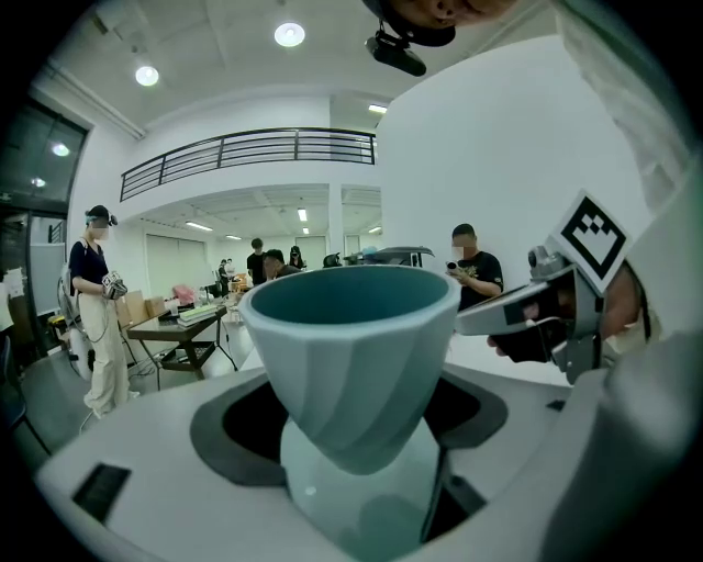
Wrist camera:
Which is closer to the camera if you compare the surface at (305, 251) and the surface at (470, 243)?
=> the surface at (470, 243)
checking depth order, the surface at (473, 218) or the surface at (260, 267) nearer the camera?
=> the surface at (473, 218)
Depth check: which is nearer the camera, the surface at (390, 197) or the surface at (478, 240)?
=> the surface at (478, 240)
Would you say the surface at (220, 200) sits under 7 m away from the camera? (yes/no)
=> yes
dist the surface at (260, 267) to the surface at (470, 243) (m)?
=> about 3.03 m
